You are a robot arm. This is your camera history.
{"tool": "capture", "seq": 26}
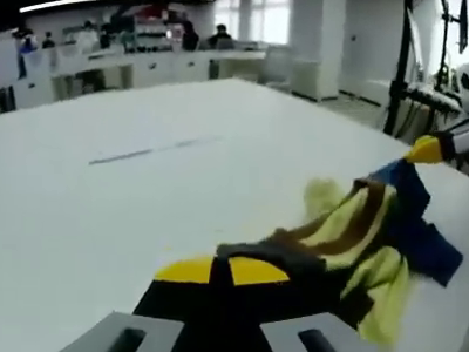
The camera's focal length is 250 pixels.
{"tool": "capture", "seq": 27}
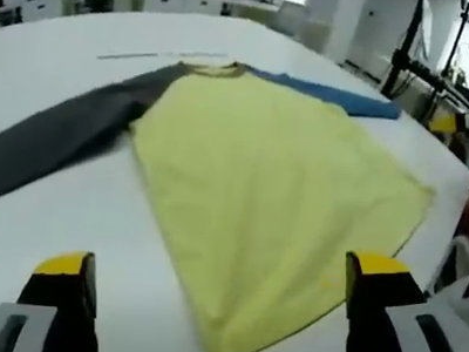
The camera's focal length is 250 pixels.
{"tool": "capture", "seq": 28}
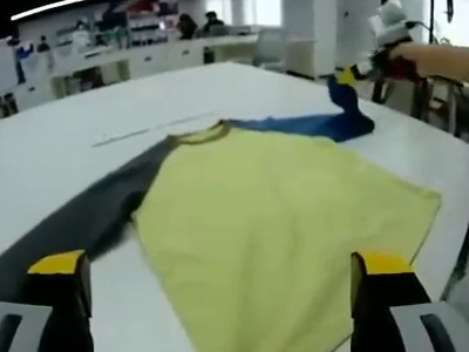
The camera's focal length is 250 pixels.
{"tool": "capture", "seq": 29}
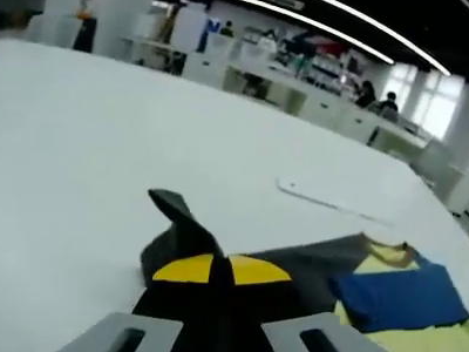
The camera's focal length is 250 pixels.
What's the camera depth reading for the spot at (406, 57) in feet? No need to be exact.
About 15 feet.
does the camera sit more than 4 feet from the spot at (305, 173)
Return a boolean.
False
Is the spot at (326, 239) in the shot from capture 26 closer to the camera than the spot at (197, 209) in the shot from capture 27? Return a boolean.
False
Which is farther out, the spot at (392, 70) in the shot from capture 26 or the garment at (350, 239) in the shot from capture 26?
The spot at (392, 70) in the shot from capture 26.
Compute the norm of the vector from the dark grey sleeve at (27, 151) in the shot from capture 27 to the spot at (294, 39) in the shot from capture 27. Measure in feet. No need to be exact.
About 8 feet.
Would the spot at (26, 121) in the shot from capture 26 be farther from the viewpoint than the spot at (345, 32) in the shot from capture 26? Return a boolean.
False
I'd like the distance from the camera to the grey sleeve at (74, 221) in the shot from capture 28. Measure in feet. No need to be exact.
About 1 foot.
